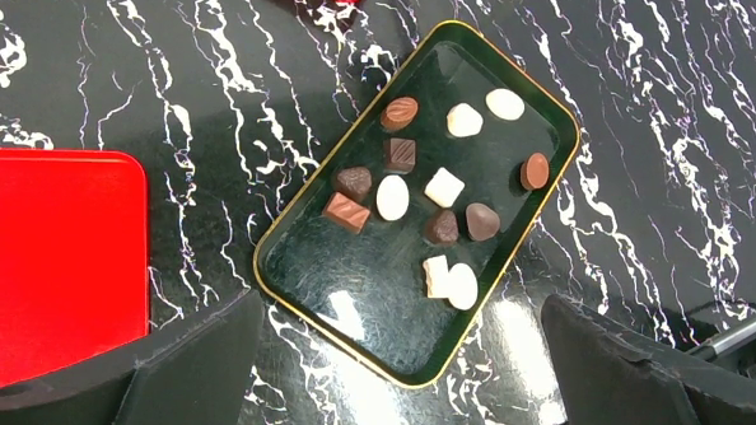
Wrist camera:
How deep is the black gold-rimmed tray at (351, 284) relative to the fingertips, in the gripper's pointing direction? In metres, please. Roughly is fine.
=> 0.16 metres
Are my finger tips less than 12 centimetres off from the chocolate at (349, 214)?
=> No
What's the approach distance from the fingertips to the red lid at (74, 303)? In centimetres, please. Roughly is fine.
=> 11 centimetres
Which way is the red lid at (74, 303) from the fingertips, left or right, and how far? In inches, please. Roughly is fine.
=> Left 9 inches
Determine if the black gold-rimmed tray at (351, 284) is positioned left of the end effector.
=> Yes
